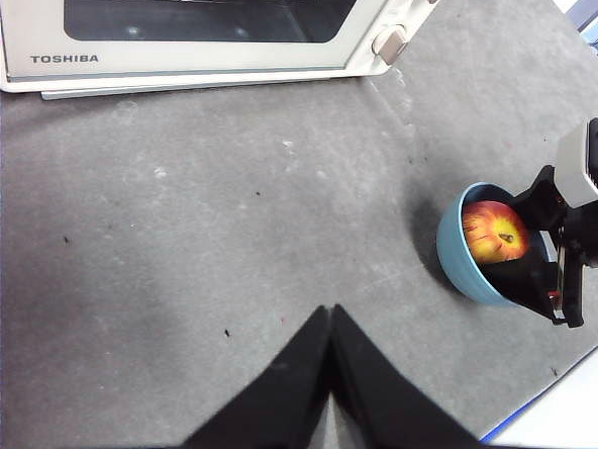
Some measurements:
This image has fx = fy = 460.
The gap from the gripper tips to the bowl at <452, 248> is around 0.290m.
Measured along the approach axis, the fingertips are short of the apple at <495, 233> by 0.266m.
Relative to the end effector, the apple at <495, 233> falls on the right.
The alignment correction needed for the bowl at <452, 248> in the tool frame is 0.103m to the right and 0.100m down.
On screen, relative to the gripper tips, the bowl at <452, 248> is higher.
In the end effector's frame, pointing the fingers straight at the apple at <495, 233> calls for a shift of 0.144m to the right and 0.093m down.
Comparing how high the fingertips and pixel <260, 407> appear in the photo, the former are higher.
